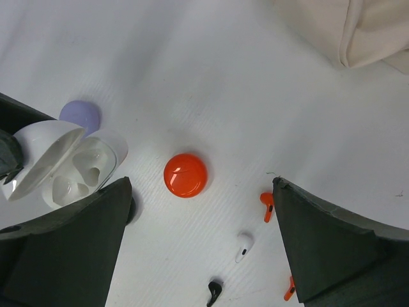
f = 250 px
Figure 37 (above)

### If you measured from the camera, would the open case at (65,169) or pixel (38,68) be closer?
The open case at (65,169) is nearer.

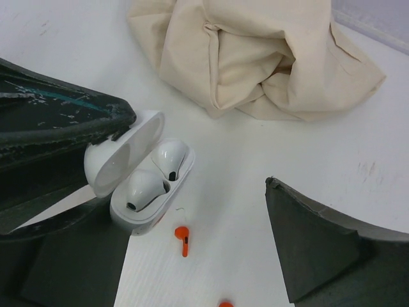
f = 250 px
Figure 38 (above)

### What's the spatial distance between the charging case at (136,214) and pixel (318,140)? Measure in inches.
About 12.5 inches, straight-line.

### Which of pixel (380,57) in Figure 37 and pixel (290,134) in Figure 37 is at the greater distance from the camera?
I'd go with pixel (290,134) in Figure 37.

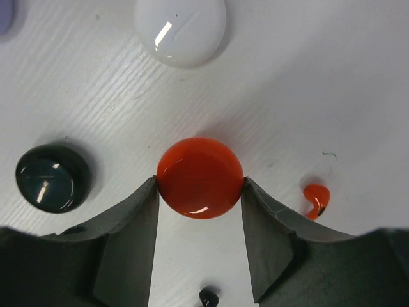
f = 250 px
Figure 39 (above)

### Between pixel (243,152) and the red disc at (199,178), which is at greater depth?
It would be pixel (243,152).

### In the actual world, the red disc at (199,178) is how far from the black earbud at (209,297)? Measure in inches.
4.7 inches

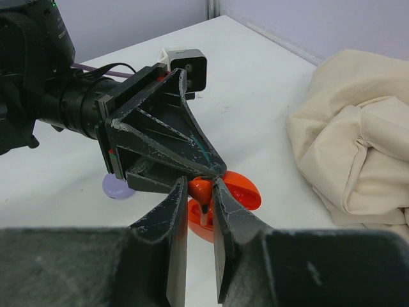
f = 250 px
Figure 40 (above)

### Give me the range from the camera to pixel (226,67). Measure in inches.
21.6 inches or so.

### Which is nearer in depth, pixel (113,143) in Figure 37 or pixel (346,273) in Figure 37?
Going with pixel (346,273) in Figure 37.

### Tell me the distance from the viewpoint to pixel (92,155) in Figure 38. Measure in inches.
Approximately 3.4 inches.

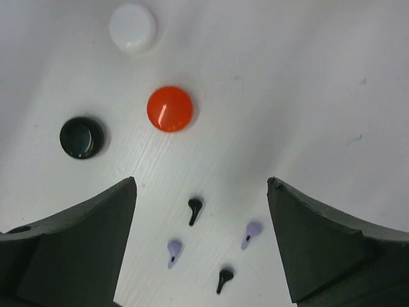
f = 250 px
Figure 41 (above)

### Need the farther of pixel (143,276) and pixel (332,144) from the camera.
The farther one is pixel (143,276).

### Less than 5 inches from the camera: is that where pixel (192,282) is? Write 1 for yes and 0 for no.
0

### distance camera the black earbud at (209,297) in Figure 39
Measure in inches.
Roughly 7.7 inches.

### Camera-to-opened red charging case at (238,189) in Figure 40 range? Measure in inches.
The camera is 6.3 inches from the opened red charging case at (238,189) in Figure 40.

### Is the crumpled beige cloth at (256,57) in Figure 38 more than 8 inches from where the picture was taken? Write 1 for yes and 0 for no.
1

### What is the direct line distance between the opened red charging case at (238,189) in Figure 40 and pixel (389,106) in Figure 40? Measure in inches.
The distance is about 10.7 inches.

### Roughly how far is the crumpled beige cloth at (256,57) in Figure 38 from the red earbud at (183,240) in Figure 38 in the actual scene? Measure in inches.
8.5 inches or so.

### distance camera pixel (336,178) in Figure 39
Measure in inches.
About 6.6 inches from the camera.

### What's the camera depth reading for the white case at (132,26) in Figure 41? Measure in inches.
The white case at (132,26) in Figure 41 sits about 9.9 inches away.

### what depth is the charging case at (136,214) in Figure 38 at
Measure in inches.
It's about 3.7 inches away.

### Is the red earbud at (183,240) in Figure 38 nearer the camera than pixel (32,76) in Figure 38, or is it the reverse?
Pretty sure it's pixel (32,76) in Figure 38.

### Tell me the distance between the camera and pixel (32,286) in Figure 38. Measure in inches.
2.4 inches or so.

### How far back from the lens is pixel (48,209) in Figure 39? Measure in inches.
6.6 inches from the camera.

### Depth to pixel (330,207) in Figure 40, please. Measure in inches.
12.3 inches from the camera.

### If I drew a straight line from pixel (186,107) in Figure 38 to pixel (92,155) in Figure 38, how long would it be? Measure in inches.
It comes to 10.0 inches.

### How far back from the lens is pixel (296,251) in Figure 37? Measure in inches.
Maybe 4.4 inches.

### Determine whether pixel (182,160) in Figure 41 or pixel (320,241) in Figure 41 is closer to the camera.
The nearer one is pixel (320,241) in Figure 41.

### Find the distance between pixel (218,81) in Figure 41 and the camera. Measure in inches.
Approximately 10.4 inches.

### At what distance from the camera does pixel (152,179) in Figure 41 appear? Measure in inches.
Its depth is about 11.2 inches.

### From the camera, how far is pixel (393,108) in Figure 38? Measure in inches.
About 15.3 inches.

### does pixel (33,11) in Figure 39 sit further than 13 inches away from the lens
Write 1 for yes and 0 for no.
0

